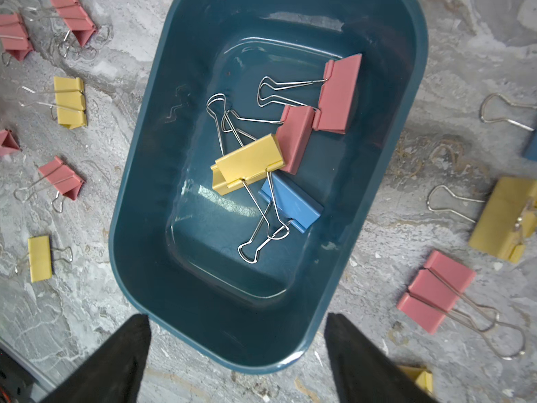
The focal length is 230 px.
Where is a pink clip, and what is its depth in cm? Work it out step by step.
Position in the image: (338, 89)
Edge pixels: (321, 88), (353, 95)
Apparent size = √((353 − 321)² + (95 − 88)²) = 33 px
Real size ≈ 2.6 cm
Depth = focal length × real size / apparent size = 230 × 2.6 / 33 = 18.1 cm
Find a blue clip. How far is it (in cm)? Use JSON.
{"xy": [299, 207], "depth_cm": 18.5}
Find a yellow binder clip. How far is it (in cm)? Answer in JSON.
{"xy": [506, 224], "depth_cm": 15.1}
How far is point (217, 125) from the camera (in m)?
0.216
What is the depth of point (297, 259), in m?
0.201
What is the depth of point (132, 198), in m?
0.184
